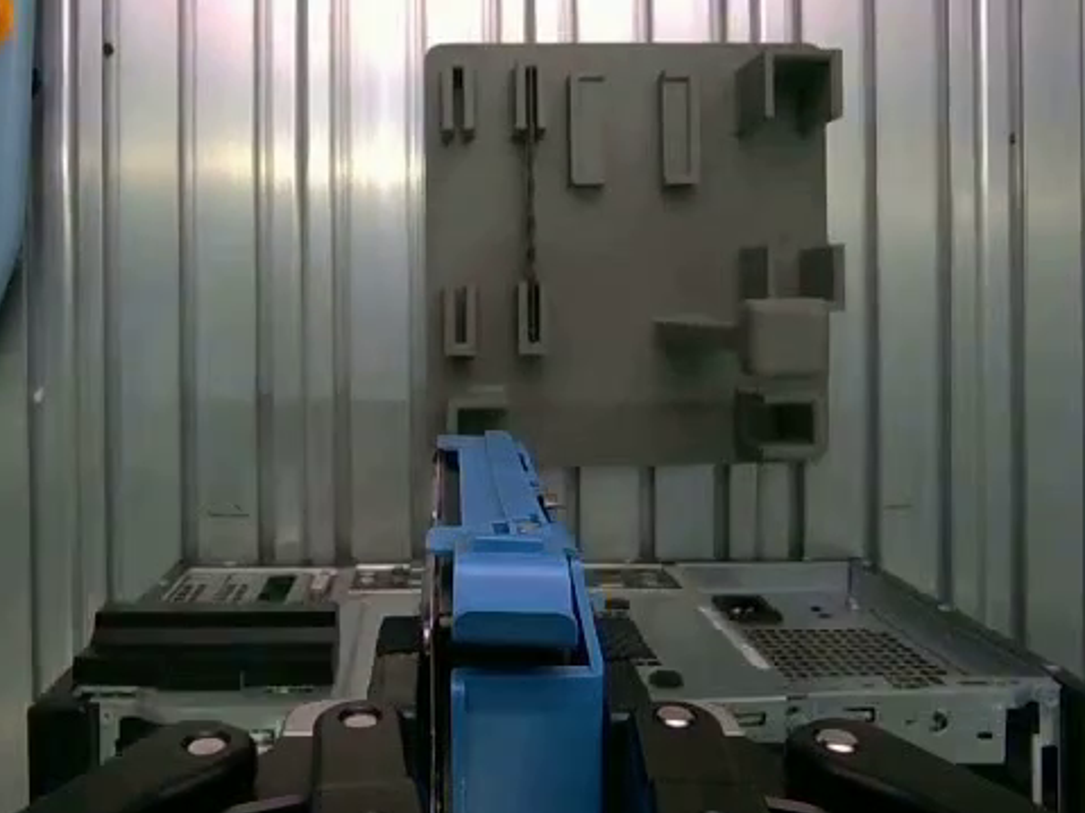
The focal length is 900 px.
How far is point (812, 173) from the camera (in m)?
0.469
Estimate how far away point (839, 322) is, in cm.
47.6
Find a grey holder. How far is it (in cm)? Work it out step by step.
Position in the image: (637, 279)
Endpoints: (635, 46), (635, 463)
Size in the image = 463 - 46 = 417 px
Physical size ~ 21.6 cm
Depth = focal length * physical size / size in the image = 900 * 21.6 / 417 = 46.6 cm
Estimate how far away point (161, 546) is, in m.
0.471
